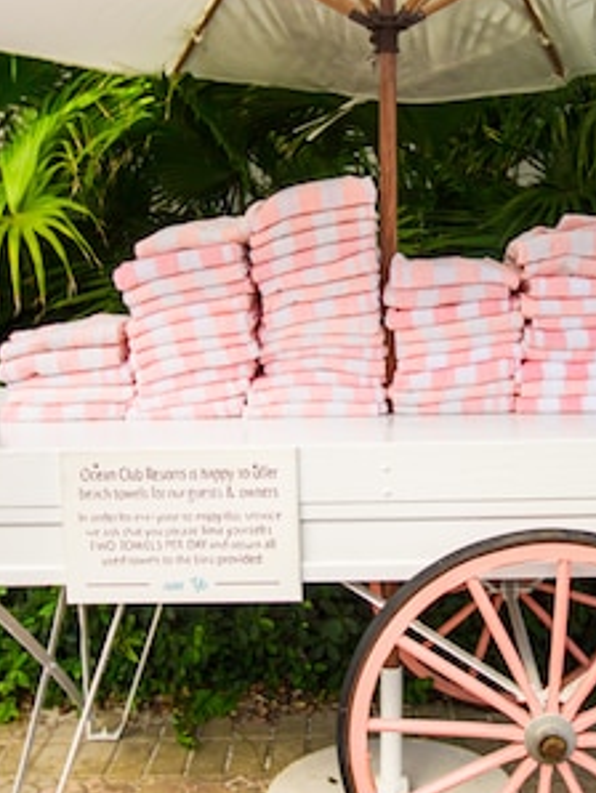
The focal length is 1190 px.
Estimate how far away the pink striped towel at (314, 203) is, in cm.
263.1
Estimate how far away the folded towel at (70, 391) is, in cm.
267.2
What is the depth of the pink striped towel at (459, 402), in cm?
266.2
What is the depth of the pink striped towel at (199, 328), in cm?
263.3
